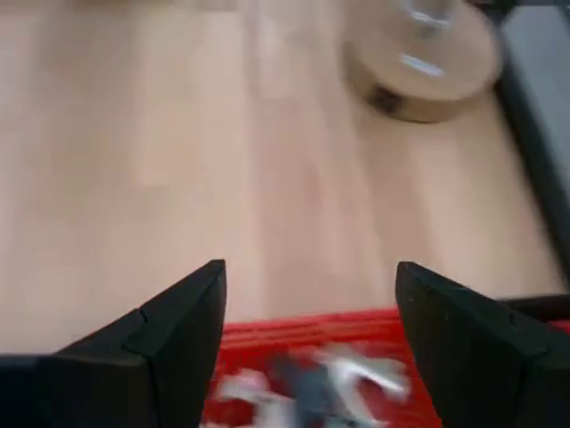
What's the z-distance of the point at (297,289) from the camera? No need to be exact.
Depth: 11 in.
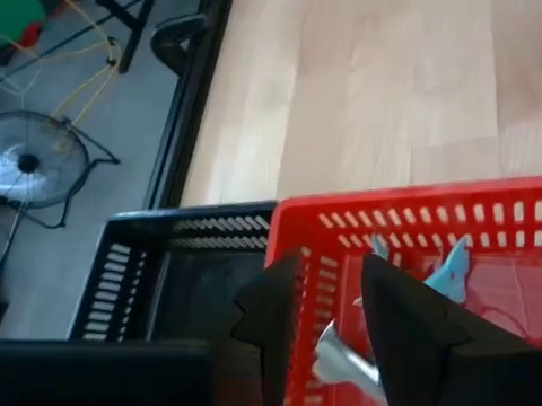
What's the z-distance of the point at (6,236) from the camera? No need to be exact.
Depth: 99 in.
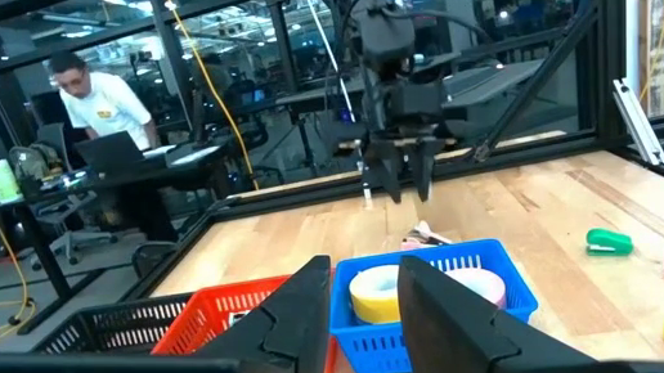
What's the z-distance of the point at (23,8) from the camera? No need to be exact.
Depth: 128 in.
